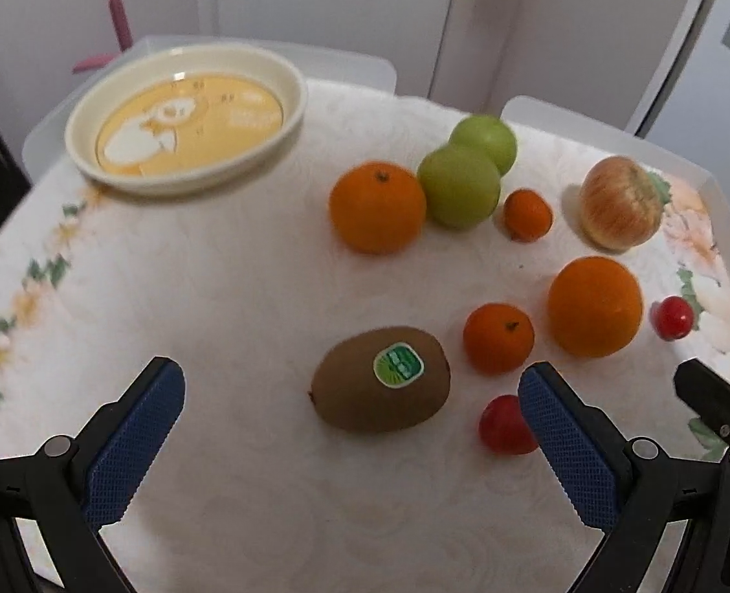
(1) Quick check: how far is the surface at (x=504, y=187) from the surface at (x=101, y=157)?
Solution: about 31.4 centimeters
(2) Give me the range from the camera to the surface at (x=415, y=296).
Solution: about 22.6 centimeters
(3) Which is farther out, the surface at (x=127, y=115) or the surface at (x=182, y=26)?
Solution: the surface at (x=182, y=26)
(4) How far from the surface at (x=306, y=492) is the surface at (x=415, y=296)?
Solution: about 12.2 centimeters
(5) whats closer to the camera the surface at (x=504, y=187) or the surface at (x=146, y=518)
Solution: the surface at (x=146, y=518)
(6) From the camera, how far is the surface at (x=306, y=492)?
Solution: about 16.5 centimeters
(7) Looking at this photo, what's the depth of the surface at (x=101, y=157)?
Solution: about 24.2 centimeters
